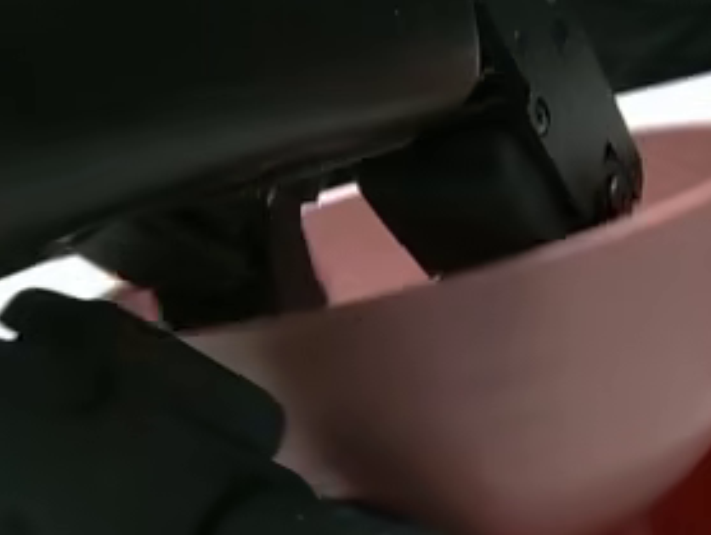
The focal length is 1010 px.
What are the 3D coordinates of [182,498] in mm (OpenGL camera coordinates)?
(-16, -21, -94)

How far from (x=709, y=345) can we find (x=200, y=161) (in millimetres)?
84

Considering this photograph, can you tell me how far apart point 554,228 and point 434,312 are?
0.02m

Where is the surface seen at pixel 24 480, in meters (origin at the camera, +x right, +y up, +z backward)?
(-0.027, -0.018, -0.085)

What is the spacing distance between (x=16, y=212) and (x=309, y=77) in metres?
0.02

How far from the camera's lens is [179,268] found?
137mm

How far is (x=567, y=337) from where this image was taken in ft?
0.39

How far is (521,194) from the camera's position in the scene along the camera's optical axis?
11.7cm

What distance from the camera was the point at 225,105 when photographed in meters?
0.07

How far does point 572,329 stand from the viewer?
0.387 ft

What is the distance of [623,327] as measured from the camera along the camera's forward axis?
0.396ft

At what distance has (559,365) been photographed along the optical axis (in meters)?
0.12

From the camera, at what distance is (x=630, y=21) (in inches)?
32.25

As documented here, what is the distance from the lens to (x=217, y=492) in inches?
3.79

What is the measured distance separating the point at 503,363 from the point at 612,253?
18 millimetres

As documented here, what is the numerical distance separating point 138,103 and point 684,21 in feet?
2.72

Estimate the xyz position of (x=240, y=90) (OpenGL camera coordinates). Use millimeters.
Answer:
(-8, 12, -73)
